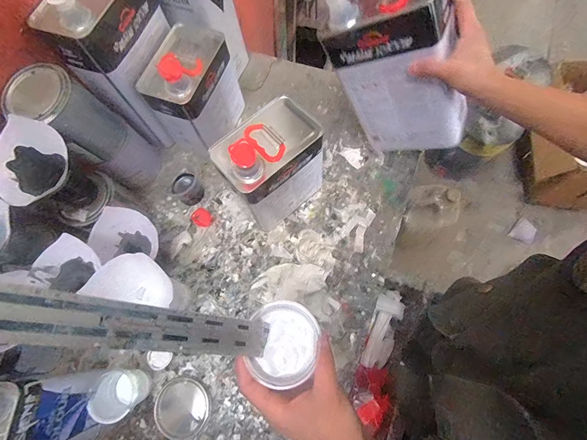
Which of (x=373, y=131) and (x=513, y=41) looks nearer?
(x=373, y=131)

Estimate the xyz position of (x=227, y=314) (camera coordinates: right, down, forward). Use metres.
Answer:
(-0.123, 0.176, 0.585)

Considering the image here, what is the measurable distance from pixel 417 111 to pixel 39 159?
0.603 metres

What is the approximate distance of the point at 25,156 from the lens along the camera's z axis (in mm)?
473

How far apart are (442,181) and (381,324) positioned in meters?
1.074

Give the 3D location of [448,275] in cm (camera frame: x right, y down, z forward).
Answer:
(68.6, 24.6, 139.1)

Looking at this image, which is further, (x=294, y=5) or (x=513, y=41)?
(x=513, y=41)

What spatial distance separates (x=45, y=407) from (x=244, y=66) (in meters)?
0.746

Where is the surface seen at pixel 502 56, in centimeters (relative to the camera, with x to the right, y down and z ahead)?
(87.2, -68.5, 131.0)

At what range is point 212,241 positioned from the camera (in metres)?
0.638

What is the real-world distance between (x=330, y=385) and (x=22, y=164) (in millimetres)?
532

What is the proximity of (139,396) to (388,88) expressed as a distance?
673 mm

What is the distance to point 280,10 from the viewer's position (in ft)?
3.105

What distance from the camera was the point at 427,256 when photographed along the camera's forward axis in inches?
56.23

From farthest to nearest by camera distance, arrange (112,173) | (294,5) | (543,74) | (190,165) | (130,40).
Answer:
(543,74), (294,5), (190,165), (112,173), (130,40)

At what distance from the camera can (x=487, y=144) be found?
122.4 cm

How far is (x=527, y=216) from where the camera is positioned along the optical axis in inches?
56.72

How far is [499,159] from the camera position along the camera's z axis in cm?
139.4

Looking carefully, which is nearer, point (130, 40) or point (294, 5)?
point (130, 40)

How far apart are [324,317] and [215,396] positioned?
0.235 metres

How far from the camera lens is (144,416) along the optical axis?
1.814 feet

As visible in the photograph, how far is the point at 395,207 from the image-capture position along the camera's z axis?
2.130 ft

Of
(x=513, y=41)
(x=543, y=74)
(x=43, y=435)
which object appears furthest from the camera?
(x=513, y=41)
